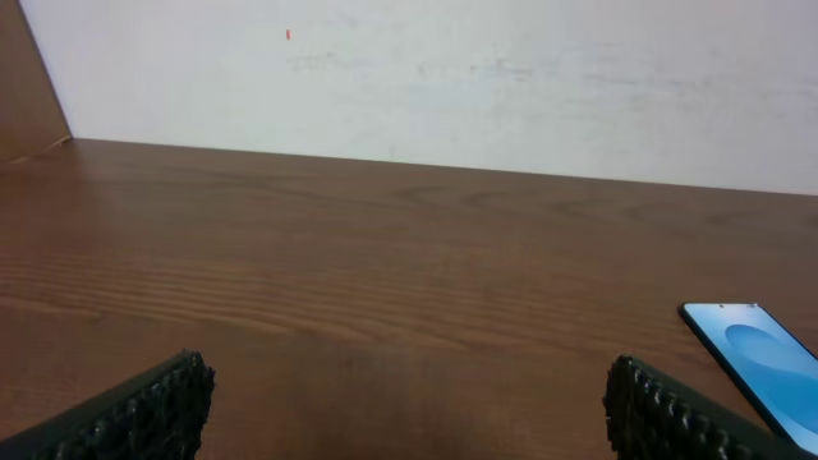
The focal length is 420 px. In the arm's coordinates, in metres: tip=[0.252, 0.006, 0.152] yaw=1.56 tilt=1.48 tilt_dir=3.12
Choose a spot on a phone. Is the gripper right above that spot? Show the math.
Phone: pixel (768, 363)
Where the gripper would land: below the image
Error right in the image ~ 0.280 m
Error up in the image ~ 0.149 m
Image right, in the arm's axes = (cos(yaw), sin(yaw)) = (cos(1.56), sin(1.56)) = (0.011, 1.000)
Image up, in the arm's axes = (-sin(yaw), cos(yaw)) = (-1.000, 0.011)
Move = error right * image right + error up * image up = 0.280 * (0.011, 1.000) + 0.149 * (-1.000, 0.011) = (-0.146, 0.282) m
New position = tip + move = (0.252, 0.006) + (-0.146, 0.282) = (0.106, 0.288) m
Distance to move = sqrt((-0.146)**2 + 0.282**2) = 0.318 m
Lined up (within 0.02 m)? 0.318 >= 0.02, so no
